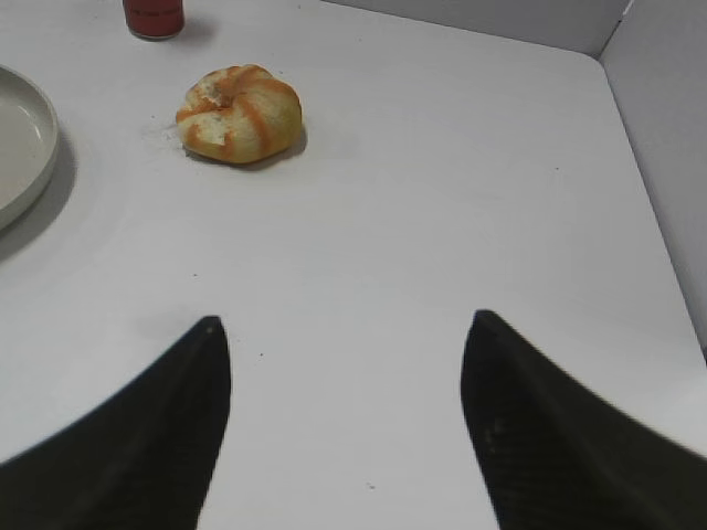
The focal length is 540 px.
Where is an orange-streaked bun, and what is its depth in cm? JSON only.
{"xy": [239, 114], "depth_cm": 42.2}
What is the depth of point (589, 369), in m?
0.350
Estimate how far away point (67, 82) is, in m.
0.501
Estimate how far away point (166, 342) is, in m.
0.350
